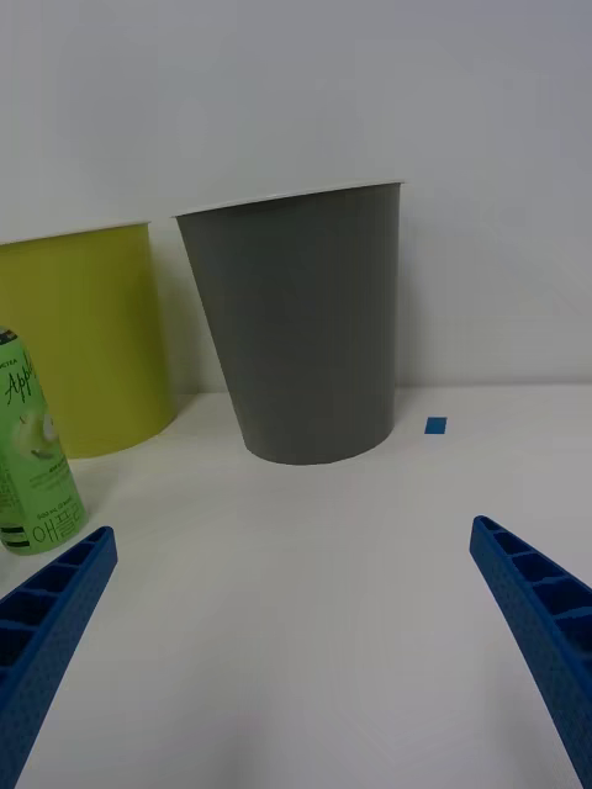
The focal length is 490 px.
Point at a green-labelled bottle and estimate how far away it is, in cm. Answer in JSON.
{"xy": [32, 450], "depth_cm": 35.1}
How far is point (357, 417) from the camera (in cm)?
43.1
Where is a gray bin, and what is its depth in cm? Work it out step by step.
Location: (310, 332)
Endpoints: (287, 195), (323, 463)
Span in pixels = sqrt((323 - 287)^2 + (463 - 195)^2) = 270 px
Real span: about 22.9 cm
Distance from the camera = focal length * real span / span in pixels = 490 * 22.9 / 270 = 41.6 cm
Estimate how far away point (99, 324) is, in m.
0.478
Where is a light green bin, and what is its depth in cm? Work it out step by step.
Location: (94, 340)
Endpoints: (68, 234), (102, 455)
Span in pixels = sqrt((102 - 68)^2 + (455 - 234)^2) = 224 px
Real span: about 22.8 cm
Distance from the camera = focal length * real span / span in pixels = 490 * 22.8 / 224 = 49.9 cm
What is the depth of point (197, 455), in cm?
49.2
